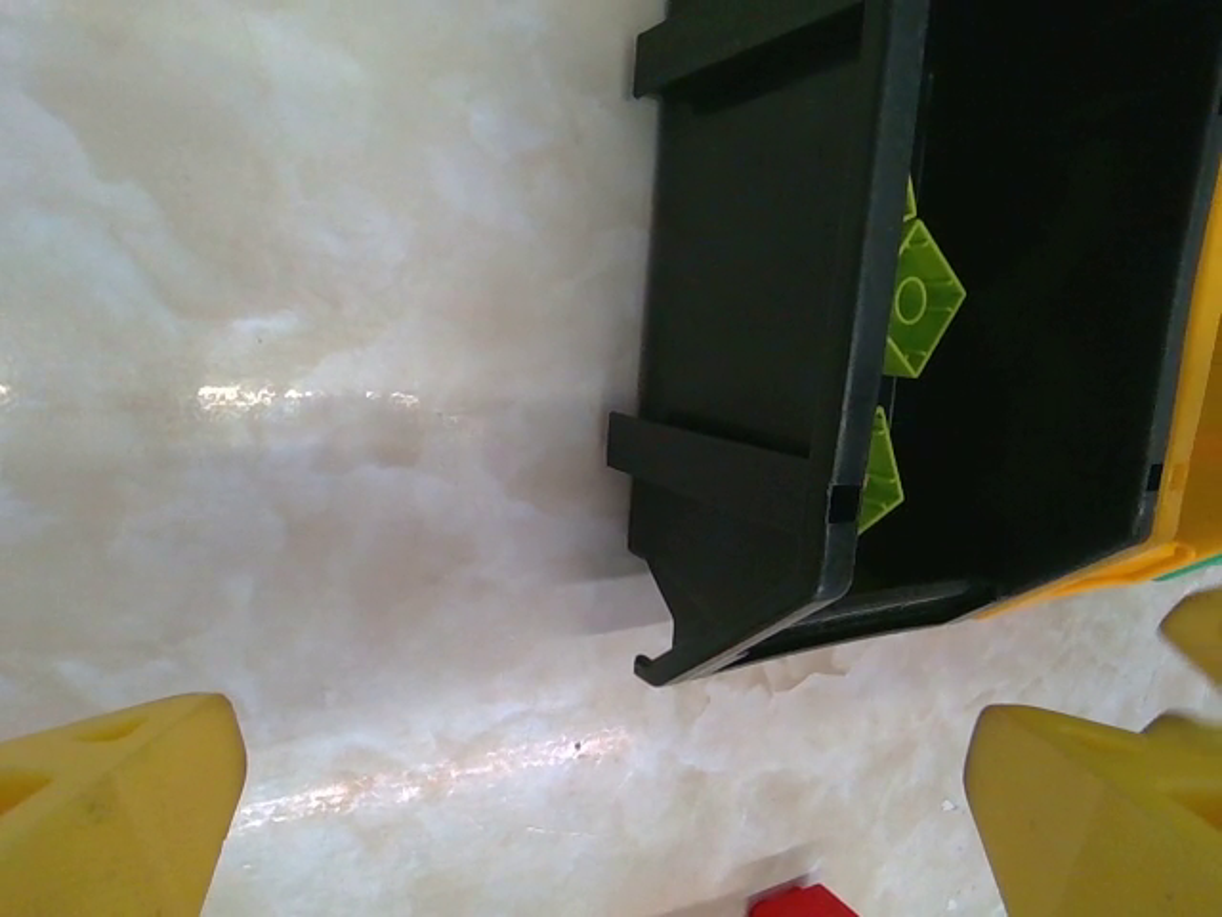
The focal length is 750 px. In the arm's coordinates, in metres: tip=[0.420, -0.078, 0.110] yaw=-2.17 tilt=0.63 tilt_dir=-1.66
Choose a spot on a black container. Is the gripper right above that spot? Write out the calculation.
Black container: at (1054, 128)
Where the gripper would land: (385, 557)
Offset right in the image ≈ 0.174 m
Offset up in the image ≈ 0.108 m
Image right, in the arm's axes = (cos(yaw), sin(yaw)) = (cos(-2.17), sin(-2.17)) = (-0.564, -0.826)
Image up, in the arm's axes = (-sin(yaw), cos(yaw)) = (0.826, -0.564)
Move = offset right × image right + offset up × image up = 0.174 × (-0.564, -0.826) + 0.108 × (0.826, -0.564) = (-0.009, -0.205) m
New position = tip + move = (0.420, -0.078) + (-0.009, -0.205) = (0.411, -0.283) m
Distance to move = √((-0.009)² + (-0.205)²) = 0.205 m
Lined up (within 0.02 m)? 0.205 ≥ 0.02, so no
